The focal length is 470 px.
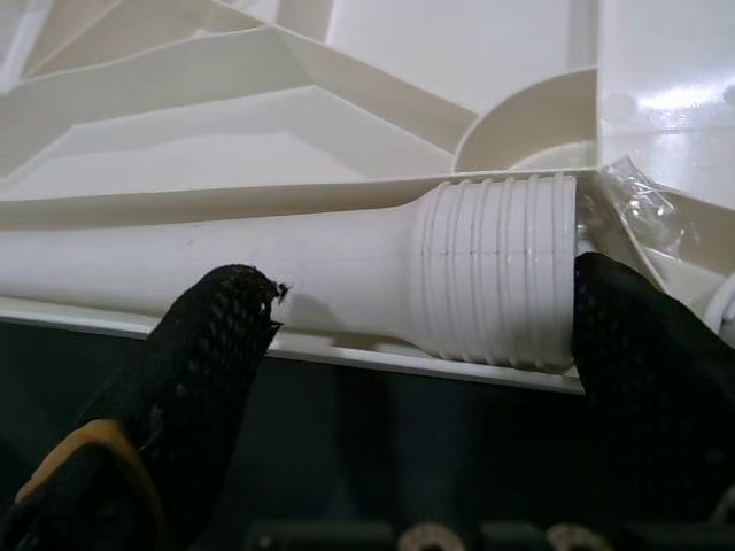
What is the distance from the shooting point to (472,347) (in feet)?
0.306

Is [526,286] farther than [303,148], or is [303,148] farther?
[303,148]

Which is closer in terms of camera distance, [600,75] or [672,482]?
[672,482]

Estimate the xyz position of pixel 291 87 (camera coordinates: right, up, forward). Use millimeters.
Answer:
(-28, 65, 169)

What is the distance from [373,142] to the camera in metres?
0.148

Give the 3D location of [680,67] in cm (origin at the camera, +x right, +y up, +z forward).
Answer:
(7.6, 4.8, 11.2)

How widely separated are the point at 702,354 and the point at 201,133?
17.3 cm

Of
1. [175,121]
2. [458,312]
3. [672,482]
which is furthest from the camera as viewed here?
[175,121]

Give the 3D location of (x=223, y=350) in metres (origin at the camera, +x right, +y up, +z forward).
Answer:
(-0.023, -0.013, 0.074)

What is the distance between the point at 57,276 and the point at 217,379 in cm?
11.0

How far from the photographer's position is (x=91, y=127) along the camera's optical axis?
0.215 m

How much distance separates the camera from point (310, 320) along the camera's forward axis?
0.368 ft

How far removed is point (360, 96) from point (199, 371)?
0.115m

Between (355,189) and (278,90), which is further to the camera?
(278,90)

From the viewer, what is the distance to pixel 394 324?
0.339 ft

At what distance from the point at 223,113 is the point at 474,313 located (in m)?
0.137

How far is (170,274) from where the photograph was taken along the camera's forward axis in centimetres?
12.5

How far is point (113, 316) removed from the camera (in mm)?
142

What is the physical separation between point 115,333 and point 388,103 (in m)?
0.112

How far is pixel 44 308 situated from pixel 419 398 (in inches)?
5.01

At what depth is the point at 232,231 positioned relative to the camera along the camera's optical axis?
119 millimetres

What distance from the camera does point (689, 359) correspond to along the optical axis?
0.204 ft

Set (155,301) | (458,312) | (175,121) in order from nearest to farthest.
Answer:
(458,312) < (155,301) < (175,121)
